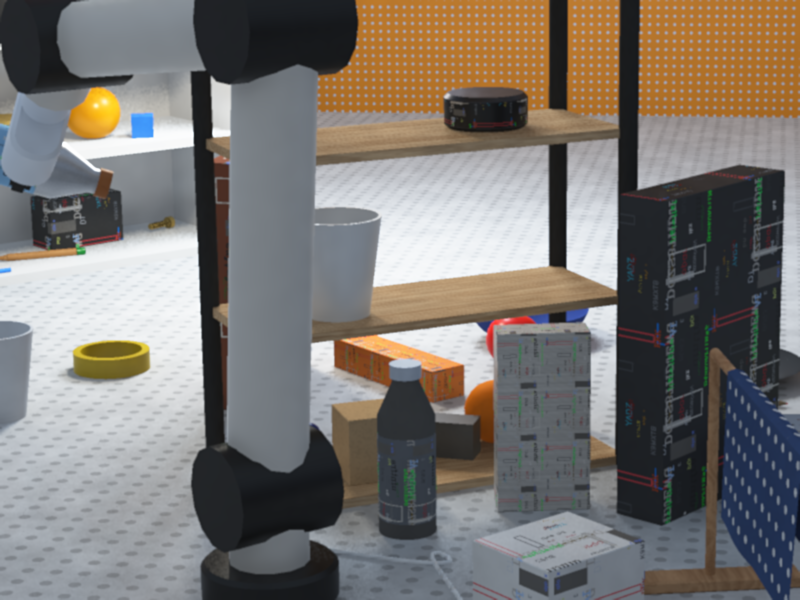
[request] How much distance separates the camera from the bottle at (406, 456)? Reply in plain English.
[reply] The bottle at (406, 456) is at a depth of 1.89 metres.
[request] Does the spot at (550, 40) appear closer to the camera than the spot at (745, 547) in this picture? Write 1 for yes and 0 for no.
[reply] 0
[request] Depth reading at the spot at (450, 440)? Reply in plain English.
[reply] In this image, the depth of the spot at (450, 440) is roughly 2.10 metres.
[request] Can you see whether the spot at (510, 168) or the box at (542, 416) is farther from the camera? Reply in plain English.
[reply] Depth comparison of the spot at (510, 168) and the box at (542, 416): the farther is the spot at (510, 168).
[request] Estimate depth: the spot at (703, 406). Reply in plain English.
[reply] Seen from the camera, the spot at (703, 406) lies at a depth of 1.95 metres.
